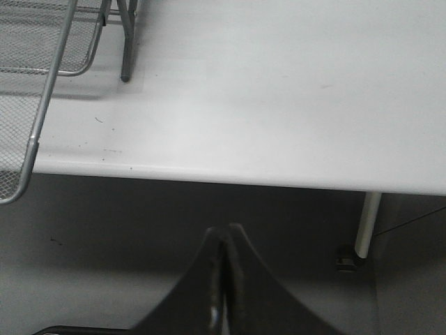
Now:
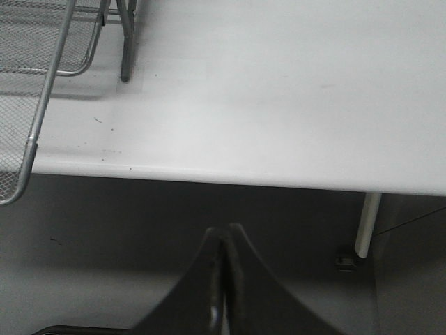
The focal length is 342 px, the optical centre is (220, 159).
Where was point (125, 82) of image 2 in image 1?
[125, 82]
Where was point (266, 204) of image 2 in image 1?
[266, 205]
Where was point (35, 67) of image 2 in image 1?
[36, 67]
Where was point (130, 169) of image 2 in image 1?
[131, 168]
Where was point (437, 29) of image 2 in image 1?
[437, 29]
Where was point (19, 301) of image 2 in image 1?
[19, 301]
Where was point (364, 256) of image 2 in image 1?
[364, 256]
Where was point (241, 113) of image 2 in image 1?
[241, 113]
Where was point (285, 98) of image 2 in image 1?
[285, 98]
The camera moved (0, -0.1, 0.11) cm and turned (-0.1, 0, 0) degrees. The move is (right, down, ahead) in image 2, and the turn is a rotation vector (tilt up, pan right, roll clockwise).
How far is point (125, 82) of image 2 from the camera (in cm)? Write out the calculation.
Same point in image 1: (125, 82)
Lens distortion: small
Without the rotation = (125, 82) rotated by (0.1, 0, 0) degrees = (125, 81)
Parallax in y = 81 − 82 = -1 px, too small to triangulate
Depth by eye ≈ 41.4 cm
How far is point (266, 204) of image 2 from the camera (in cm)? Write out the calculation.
Same point in image 1: (266, 205)
Lens distortion: small
Without the rotation = (266, 205) rotated by (0.1, 0, 0) degrees = (266, 204)
Parallax in x = 266 − 266 = 0 px, too small to triangulate
Depth by eye ≈ 104.8 cm
